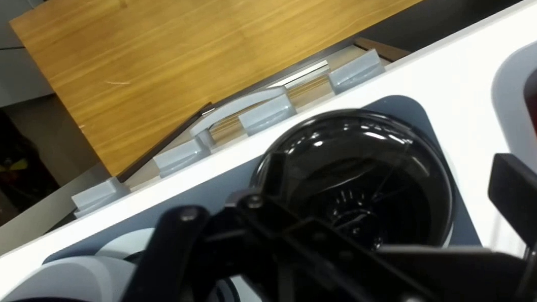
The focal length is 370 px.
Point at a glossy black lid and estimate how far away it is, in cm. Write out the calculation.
Position in the image: (353, 169)
Edges: (281, 136), (451, 215)
Size in the image = sqrt((451 - 281)^2 + (215 - 136)^2) = 187 px
Physical size ≈ 11.0 cm
Distance = focal length * physical size / size in the image = 370 * 11.0 / 187 = 21.8 cm
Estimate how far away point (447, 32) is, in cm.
59.7
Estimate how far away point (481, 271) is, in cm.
8.9
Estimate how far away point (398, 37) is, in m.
0.602
